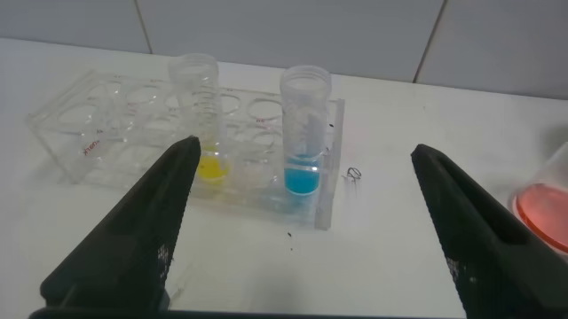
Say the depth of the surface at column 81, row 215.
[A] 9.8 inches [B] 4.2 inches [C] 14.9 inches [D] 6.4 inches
A
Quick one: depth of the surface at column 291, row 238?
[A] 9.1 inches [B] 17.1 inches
A
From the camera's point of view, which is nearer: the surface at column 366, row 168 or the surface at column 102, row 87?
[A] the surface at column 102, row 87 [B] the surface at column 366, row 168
B
